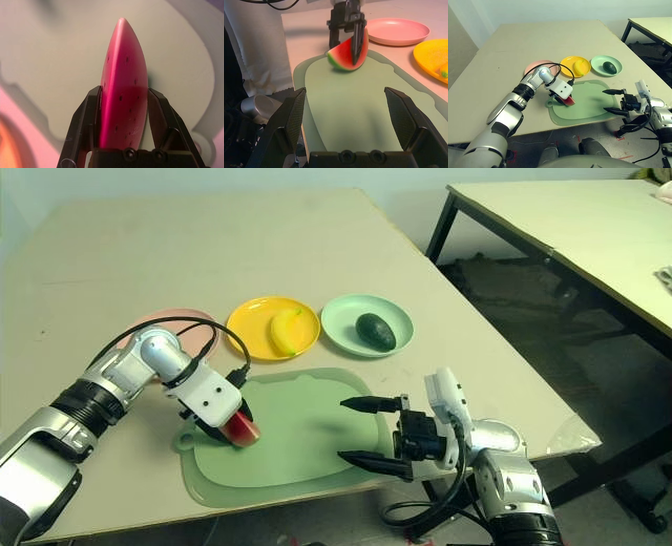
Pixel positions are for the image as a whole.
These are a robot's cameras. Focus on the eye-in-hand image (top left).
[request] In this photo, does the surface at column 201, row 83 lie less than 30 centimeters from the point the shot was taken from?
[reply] Yes.
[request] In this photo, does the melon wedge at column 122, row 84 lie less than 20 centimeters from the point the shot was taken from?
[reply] Yes.
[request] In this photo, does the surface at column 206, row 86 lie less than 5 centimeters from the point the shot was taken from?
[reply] No.
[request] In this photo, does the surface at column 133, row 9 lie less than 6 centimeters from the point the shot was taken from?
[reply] No.
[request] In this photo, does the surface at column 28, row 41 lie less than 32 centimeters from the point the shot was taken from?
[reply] Yes.
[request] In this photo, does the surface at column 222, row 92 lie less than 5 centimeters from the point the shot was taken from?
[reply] No.
